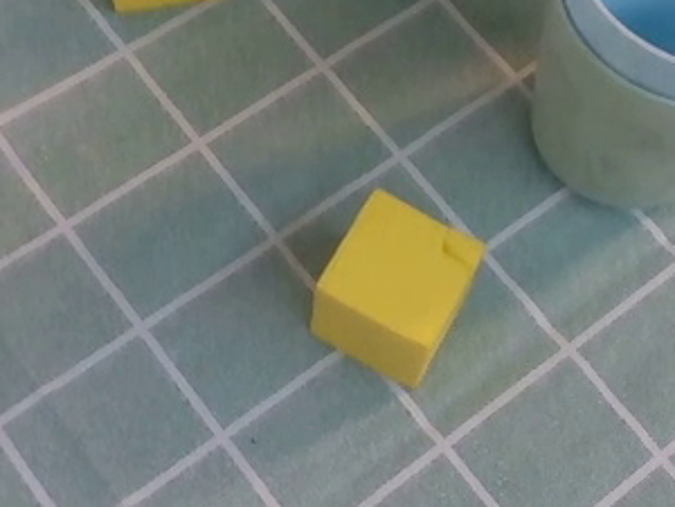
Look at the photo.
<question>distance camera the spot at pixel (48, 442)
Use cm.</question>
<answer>Somewhere near 38.5cm.</answer>
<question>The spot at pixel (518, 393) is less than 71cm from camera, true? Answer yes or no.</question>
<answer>yes</answer>
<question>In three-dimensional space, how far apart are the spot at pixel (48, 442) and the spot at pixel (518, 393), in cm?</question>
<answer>Best guess: 13.3cm.</answer>
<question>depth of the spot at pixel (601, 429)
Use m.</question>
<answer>It's 0.394m away.</answer>
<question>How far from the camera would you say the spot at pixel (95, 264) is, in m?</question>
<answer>0.406m or so.</answer>
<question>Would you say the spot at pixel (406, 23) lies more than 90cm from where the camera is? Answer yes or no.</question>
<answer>no</answer>
